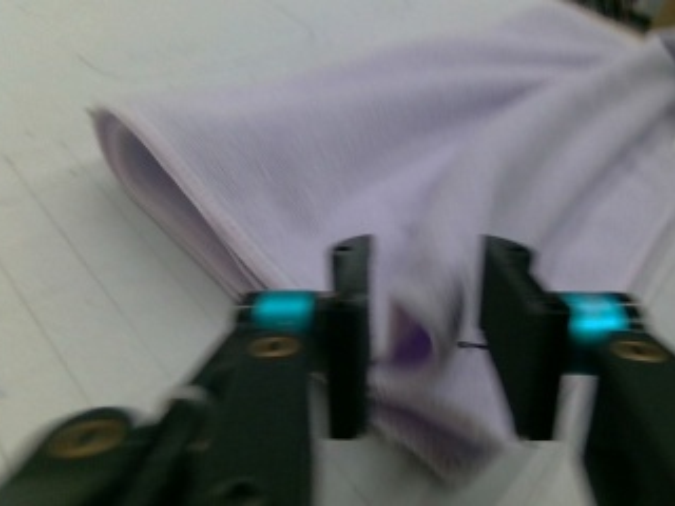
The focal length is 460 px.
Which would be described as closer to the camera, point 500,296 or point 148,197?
point 500,296

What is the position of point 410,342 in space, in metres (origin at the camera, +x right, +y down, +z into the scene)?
(0.018, 0.022, 0.111)

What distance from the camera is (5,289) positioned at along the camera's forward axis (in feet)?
0.496

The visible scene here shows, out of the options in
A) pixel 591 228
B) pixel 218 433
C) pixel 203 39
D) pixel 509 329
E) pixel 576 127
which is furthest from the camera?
pixel 203 39

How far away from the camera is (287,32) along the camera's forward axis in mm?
311

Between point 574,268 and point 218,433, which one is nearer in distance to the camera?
point 218,433

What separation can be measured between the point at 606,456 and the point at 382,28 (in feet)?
1.127

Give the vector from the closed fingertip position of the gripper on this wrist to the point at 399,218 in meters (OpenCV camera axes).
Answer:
(0.006, -0.022, 0.082)

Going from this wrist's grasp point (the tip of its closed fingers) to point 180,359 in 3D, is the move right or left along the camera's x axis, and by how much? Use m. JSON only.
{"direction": "left", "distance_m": 0.068}

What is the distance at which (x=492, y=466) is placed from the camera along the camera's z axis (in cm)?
12.1

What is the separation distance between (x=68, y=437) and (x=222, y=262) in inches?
4.03

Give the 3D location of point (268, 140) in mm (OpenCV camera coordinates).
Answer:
(-27, -45, 187)

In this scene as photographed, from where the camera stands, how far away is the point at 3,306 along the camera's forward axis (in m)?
0.148

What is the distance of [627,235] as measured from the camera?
21.3cm

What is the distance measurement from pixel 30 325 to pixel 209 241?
5.6 centimetres

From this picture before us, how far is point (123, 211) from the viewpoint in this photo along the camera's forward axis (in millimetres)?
180

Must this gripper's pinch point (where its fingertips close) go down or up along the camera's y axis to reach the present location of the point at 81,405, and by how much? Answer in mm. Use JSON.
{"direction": "down", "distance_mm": 34}

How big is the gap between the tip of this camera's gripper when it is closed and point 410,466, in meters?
0.048

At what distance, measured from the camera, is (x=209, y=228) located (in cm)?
15.6

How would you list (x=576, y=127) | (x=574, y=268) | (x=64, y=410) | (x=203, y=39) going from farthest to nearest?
(x=203, y=39)
(x=576, y=127)
(x=574, y=268)
(x=64, y=410)

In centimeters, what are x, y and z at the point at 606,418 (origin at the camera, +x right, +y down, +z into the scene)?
(3.9, 2.4, 6.2)

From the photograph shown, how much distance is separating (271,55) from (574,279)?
0.709 ft

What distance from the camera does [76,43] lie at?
0.259 meters

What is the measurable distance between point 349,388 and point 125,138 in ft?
0.441

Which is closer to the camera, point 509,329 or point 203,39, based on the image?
point 509,329

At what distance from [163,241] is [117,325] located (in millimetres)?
37

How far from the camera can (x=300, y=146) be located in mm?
194
